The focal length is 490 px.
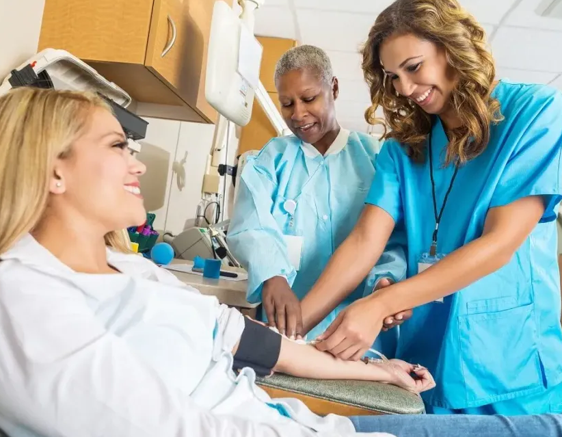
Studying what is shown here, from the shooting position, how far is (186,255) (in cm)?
230

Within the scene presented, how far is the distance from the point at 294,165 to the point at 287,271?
402 millimetres

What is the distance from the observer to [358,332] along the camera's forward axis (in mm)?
1041

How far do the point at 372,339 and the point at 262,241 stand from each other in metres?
0.47

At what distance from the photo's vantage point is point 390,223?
1.38 m

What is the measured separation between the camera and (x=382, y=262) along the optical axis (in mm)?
1422

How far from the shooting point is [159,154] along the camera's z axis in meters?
2.64

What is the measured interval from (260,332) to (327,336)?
0.16m

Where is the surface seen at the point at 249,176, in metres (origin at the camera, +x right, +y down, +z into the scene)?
(-0.10, -0.13, 1.56)

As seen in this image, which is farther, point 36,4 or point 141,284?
point 36,4

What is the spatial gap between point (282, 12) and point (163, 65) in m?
2.09

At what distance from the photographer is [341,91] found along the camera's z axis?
15.9ft

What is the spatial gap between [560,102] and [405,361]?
0.71 m

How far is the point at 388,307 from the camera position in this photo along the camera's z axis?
3.49 ft

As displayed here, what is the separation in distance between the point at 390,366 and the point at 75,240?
2.38 feet

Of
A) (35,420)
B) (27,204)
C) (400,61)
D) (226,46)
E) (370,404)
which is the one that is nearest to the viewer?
(35,420)

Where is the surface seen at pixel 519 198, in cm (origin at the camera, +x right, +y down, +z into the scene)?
(52, -4, 108)

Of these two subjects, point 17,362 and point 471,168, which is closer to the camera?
point 17,362

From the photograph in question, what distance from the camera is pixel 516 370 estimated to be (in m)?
1.10

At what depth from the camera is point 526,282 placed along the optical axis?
3.72ft

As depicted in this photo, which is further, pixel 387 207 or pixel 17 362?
pixel 387 207

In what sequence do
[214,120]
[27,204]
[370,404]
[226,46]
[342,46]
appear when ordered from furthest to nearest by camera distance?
[342,46]
[214,120]
[226,46]
[370,404]
[27,204]

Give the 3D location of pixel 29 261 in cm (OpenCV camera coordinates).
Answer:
(-33, 6, 65)
